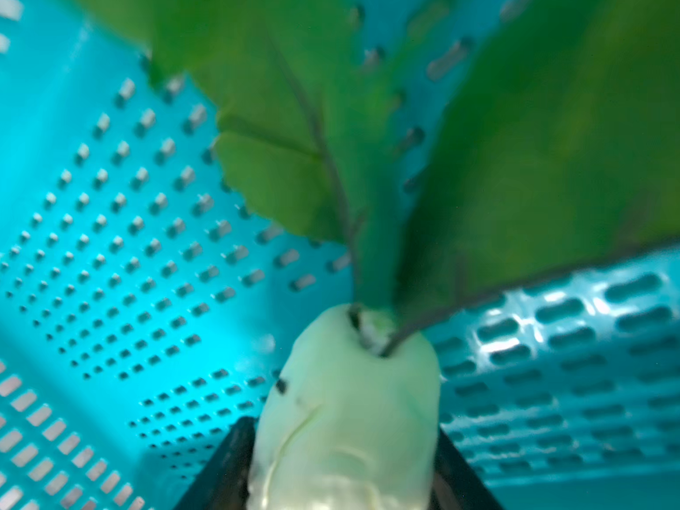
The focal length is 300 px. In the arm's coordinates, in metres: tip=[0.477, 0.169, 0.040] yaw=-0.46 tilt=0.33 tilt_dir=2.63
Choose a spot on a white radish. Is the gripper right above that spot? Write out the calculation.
White radish: pixel (348, 392)
Going straight down, the gripper lands at: (345, 373)
Gap right in the picture ≈ 0.010 m
Gap up in the picture ≈ 0.033 m (measured parallel to the ground, though from here the point appears below the landing spot)
Picture right, in the arm's axes = (cos(yaw), sin(yaw)) = (cos(-0.46), sin(-0.46)) = (0.896, -0.444)
Picture up, in the arm's axes = (-sin(yaw), cos(yaw)) = (0.444, 0.896)
Move = gap right × picture right + gap up × picture up = 0.010 × (0.896, -0.444) + 0.033 × (0.444, 0.896) = (0.024, 0.025) m
New position = tip + move = (0.477, 0.169) + (0.024, 0.025) = (0.501, 0.194) m
Length of the move = √(0.024² + 0.025²) = 0.035 m
Lined up (within 0.02 m)? 0.035 ≥ 0.02, so no
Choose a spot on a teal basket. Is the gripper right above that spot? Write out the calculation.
Teal basket: pixel (35, 219)
Going straight down, the gripper lands at: (345, 373)
Gap right in the picture ≈ -0.135 m
Gap up in the picture ≈ 0.046 m
Picture right, in the arm's axes = (cos(yaw), sin(yaw)) = (cos(-0.46), sin(-0.46)) = (0.896, -0.444)
Picture up, in the arm's axes = (-sin(yaw), cos(yaw)) = (0.444, 0.896)
Move = gap right × picture right + gap up × picture up = -0.135 × (0.896, -0.444) + 0.046 × (0.444, 0.896) = (-0.101, 0.101) m
New position = tip + move = (0.477, 0.169) + (-0.101, 0.101) = (0.376, 0.270) m
Length of the move = √((-0.101)² + 0.101²) = 0.143 m
Lined up (within 0.02 m)? 0.143 ≥ 0.02, so no
